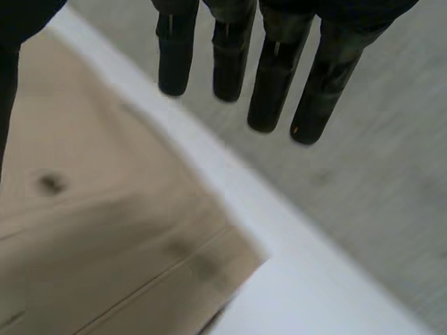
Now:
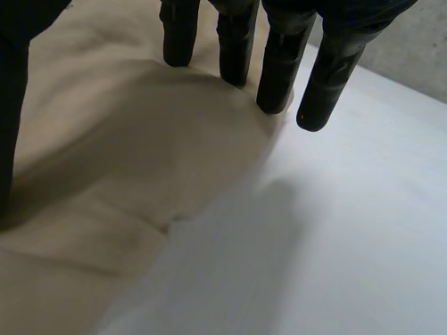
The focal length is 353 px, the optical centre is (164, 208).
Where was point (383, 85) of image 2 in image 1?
[230, 164]
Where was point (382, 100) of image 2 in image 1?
[220, 178]
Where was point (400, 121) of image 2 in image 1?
[221, 199]
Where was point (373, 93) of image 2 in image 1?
[217, 171]
